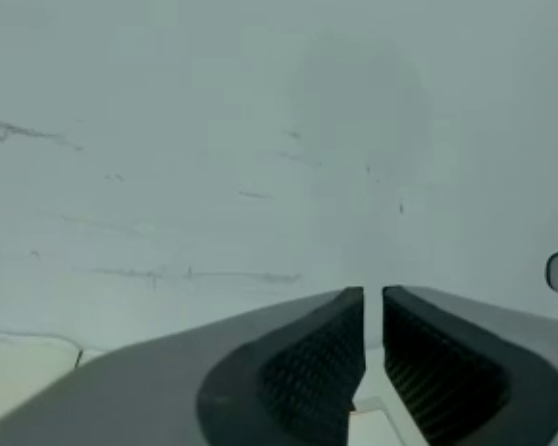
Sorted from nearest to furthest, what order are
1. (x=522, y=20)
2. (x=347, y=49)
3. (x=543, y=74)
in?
(x=347, y=49), (x=522, y=20), (x=543, y=74)

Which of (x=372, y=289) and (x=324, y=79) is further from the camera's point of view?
(x=372, y=289)

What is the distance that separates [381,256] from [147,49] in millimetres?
464

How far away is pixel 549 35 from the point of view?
45.3cm

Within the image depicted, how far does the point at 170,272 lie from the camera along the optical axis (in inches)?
16.10

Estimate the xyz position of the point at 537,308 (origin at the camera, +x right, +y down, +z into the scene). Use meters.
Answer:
(0.729, 0.308, 0.656)

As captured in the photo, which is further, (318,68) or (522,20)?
(522,20)

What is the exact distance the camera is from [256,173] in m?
0.400

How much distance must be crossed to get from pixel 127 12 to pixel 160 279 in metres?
0.347

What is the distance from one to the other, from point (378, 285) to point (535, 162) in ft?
1.714

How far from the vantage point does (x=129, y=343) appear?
420 millimetres

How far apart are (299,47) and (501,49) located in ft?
1.570

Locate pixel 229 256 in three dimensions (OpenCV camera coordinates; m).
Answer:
(-0.067, 0.047, 0.421)

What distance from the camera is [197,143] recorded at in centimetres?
37.5

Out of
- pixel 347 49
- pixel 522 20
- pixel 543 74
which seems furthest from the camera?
pixel 543 74

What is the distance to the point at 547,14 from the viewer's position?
17.14 inches

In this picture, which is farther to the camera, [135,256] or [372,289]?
[372,289]

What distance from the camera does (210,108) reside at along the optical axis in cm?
36.6

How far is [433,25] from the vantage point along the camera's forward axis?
0.390 meters

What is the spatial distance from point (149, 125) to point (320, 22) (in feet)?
0.914

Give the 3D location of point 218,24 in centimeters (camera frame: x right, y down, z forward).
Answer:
(-9.5, -25.5, 33.7)

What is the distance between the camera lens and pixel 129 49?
32.7 cm

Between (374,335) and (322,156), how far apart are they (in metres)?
0.332
